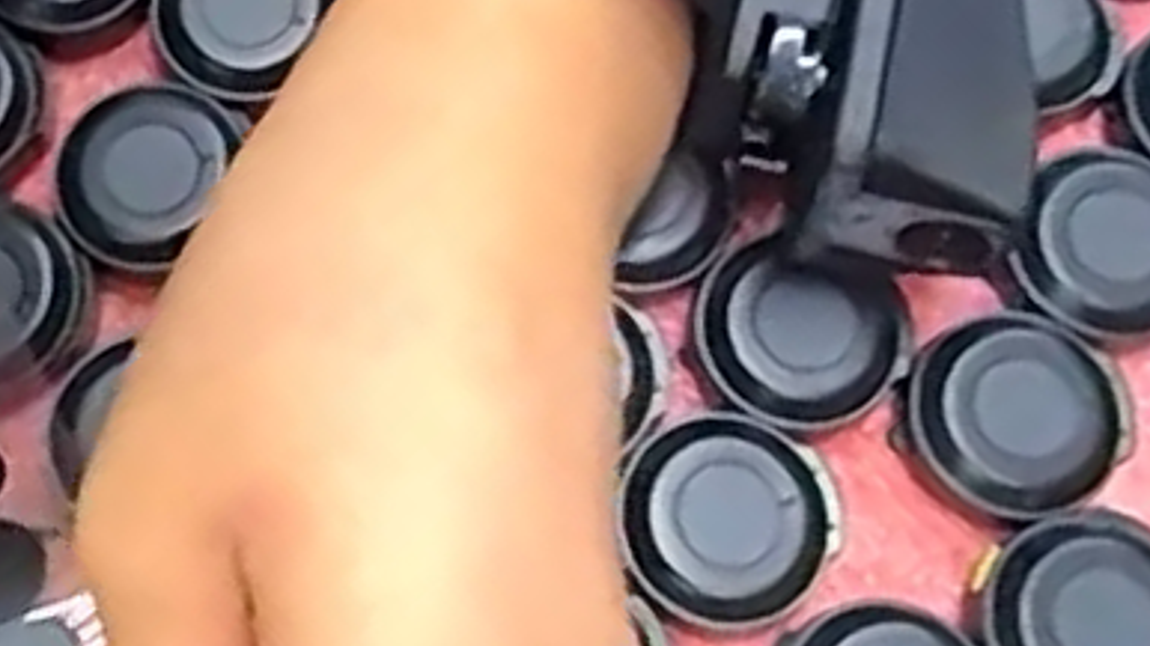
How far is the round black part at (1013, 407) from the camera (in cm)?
23.6
